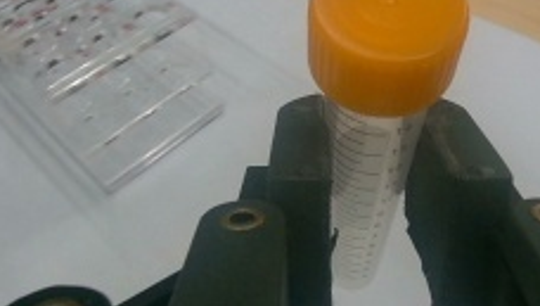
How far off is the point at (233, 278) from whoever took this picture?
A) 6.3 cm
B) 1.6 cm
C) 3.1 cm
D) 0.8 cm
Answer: A
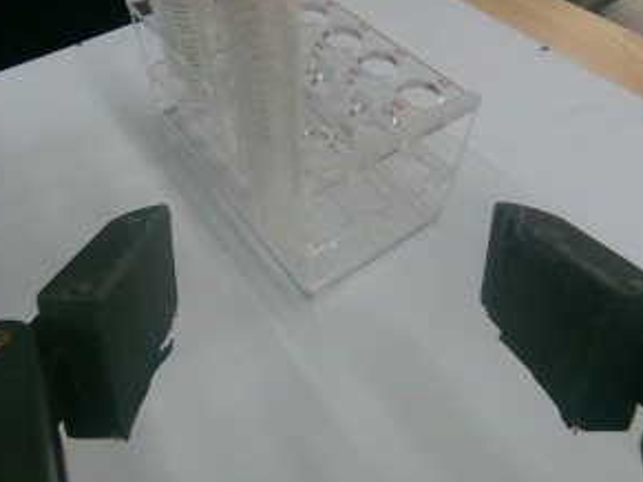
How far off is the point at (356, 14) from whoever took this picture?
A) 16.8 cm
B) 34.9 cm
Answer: B
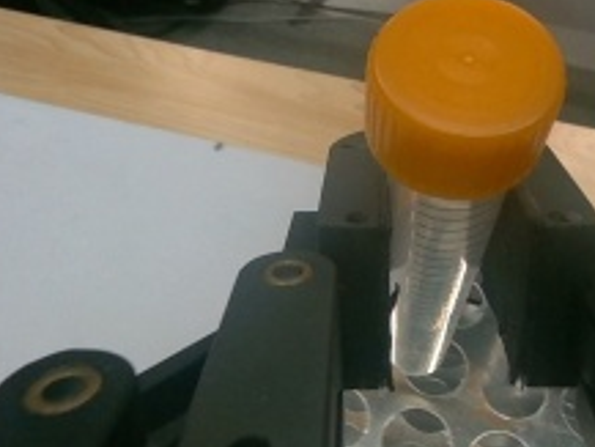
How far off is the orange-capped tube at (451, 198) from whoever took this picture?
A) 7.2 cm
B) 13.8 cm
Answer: A
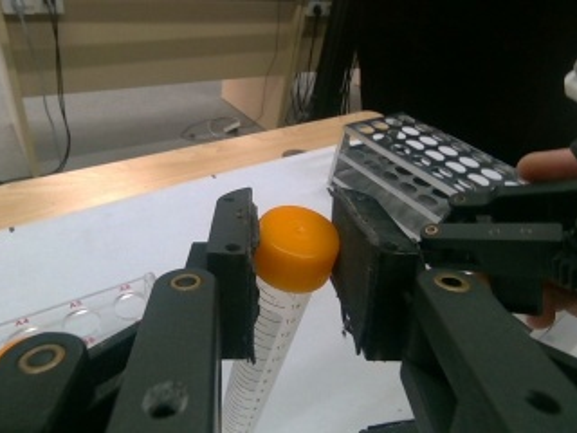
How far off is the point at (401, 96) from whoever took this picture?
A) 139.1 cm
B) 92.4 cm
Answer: A
